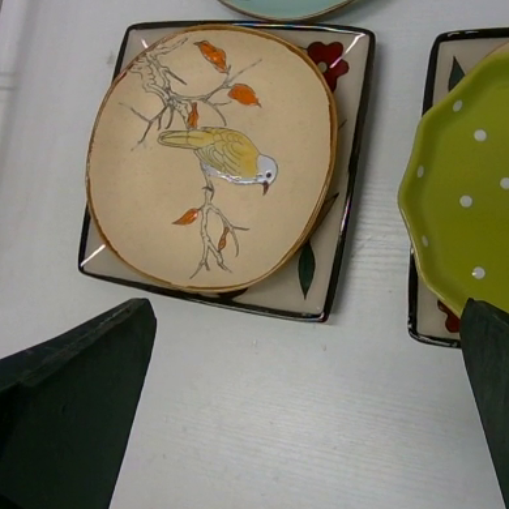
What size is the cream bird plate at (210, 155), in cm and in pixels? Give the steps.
True span ≈ 19.3 cm
Edges: (170, 285), (251, 30)
Apparent span = √((251 − 170)² + (285 − 30)²) = 268 px
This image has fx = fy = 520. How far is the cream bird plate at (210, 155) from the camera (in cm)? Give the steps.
Depth = focal length × true span ÷ apparent span = 520 × 19.3 ÷ 268 = 37.4 cm
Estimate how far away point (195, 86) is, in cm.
39.3
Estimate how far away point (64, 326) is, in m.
0.429
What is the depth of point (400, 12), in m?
0.374
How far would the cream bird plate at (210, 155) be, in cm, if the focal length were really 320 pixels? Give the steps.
Depth = focal length × true span ÷ apparent span = 320 × 19.3 ÷ 268 = 23.0 cm
